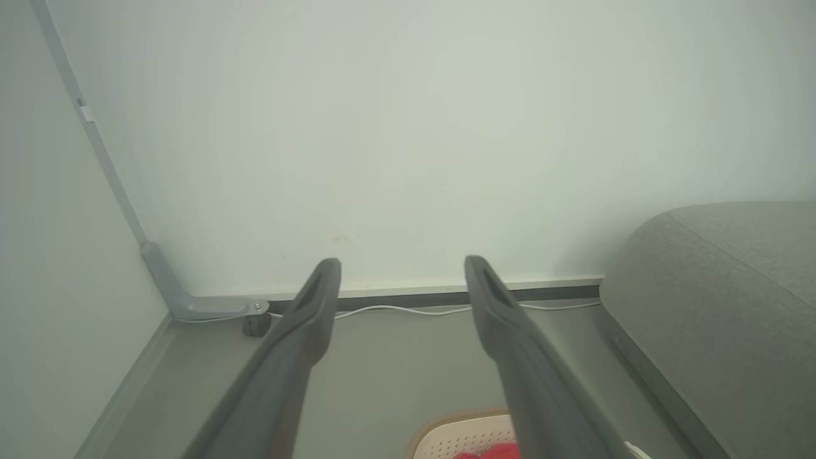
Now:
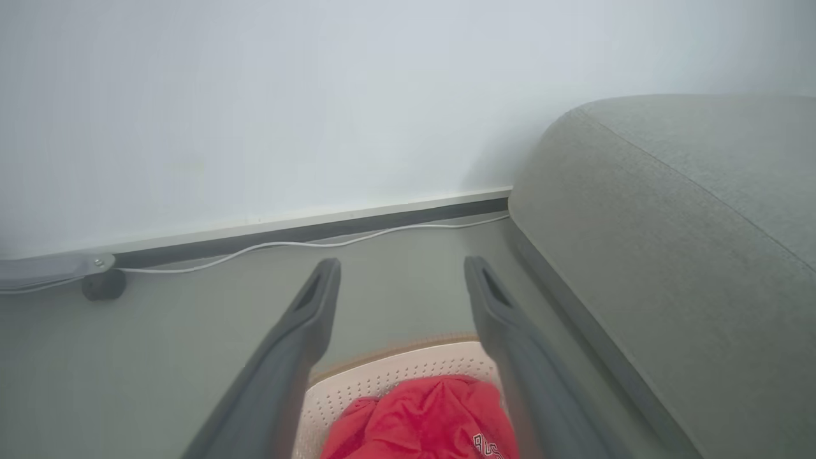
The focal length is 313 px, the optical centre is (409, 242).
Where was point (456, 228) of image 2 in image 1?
[547, 310]
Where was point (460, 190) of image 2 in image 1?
[552, 275]
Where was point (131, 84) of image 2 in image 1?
[318, 185]
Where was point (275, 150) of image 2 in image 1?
[402, 234]
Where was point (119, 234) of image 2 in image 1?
[275, 287]
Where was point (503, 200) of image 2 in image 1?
[595, 287]
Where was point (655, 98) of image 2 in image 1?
[743, 206]
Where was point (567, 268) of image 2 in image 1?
[662, 359]
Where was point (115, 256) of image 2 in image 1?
[268, 303]
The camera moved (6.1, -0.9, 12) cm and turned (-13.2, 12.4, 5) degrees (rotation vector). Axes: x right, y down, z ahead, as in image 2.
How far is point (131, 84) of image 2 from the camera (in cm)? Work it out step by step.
Match in image 1: (318, 185)
Lens distortion: too large to triangulate
Estimated depth ≈ 40.9 cm
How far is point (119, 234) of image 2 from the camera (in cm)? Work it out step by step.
Match in image 1: (275, 287)
Lens distortion: too large to triangulate
Estimated depth ≈ 56.1 cm
